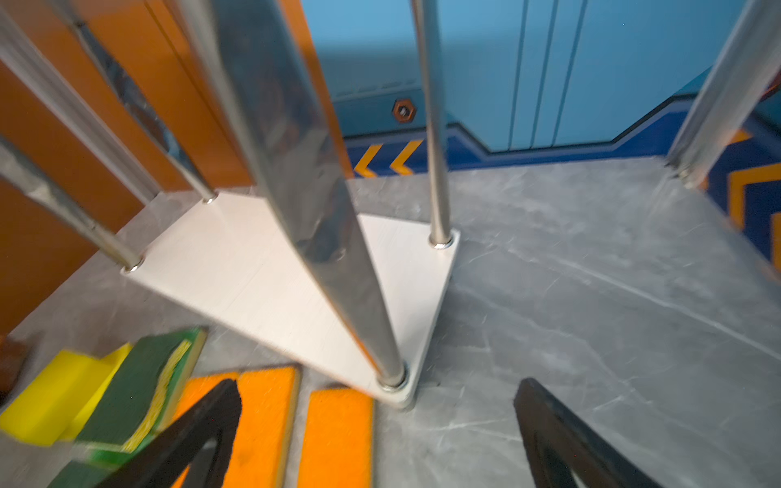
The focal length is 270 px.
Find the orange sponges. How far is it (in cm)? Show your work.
Location: (338, 440)
Opposite edges: (303, 437), (372, 439)
Size in pixels = sqrt((372 - 303)^2 + (439 - 437)^2) = 69 px
True size: about 6.9 cm
Depth = focal length * true size / size in pixels = 270 * 6.9 / 69 = 27.0 cm
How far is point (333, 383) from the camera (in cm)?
31.7
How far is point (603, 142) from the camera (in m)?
0.48
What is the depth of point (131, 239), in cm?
62.3
